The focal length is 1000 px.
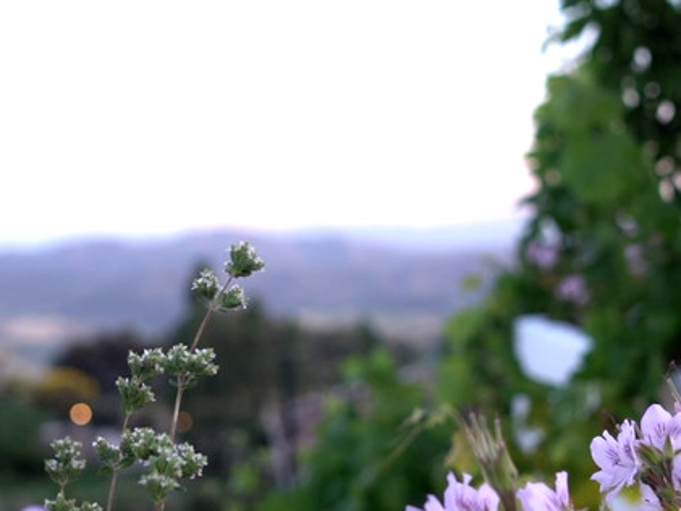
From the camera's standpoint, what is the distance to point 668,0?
2345mm

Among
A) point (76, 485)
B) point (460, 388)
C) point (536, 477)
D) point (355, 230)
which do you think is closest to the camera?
point (536, 477)

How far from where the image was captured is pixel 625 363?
6.46 feet

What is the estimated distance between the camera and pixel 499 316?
334cm

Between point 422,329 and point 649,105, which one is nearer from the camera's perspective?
point 649,105

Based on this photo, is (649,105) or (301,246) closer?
(649,105)

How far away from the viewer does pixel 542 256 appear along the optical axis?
3.20 metres

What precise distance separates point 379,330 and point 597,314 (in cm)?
1316

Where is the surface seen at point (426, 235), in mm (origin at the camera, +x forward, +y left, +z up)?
(16963, -1461, 345)

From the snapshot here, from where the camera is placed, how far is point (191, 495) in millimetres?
12187

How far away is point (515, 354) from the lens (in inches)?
121

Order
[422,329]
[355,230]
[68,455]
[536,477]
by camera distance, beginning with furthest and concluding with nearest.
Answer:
[355,230] > [422,329] > [536,477] > [68,455]

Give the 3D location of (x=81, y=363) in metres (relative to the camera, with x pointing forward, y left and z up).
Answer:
(16.81, 4.29, -1.78)

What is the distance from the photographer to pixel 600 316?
2.08 meters

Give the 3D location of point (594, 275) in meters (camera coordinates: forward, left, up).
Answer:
(2.39, -0.61, -0.05)

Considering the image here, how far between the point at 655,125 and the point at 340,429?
123 centimetres

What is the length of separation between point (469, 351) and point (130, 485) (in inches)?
351

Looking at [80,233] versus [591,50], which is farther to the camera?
[80,233]

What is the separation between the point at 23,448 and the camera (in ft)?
42.7

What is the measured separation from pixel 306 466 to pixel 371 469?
0.65m

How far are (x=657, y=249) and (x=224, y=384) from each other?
490 inches

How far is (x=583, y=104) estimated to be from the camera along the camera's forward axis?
2058 mm

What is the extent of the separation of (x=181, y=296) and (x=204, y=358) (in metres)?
15.3
